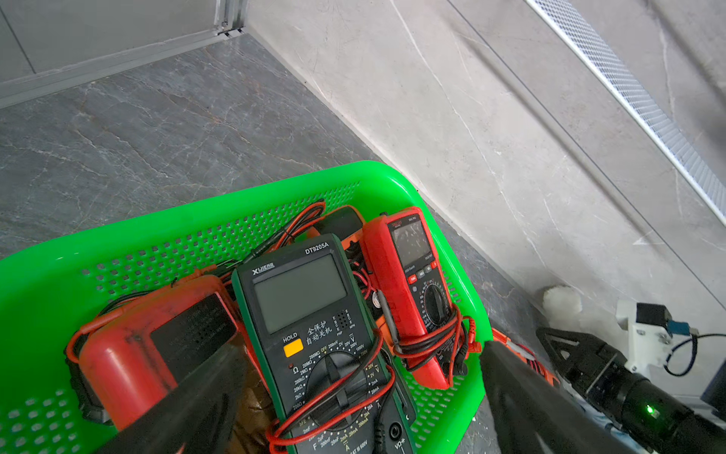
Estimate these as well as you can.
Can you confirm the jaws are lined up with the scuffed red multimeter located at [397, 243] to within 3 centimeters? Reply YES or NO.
NO
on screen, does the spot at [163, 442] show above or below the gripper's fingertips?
below
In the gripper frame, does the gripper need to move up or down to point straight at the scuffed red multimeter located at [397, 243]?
down
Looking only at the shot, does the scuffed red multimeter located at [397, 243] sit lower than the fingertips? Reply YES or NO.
NO
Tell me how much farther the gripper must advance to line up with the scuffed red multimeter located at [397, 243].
16.2 centimeters
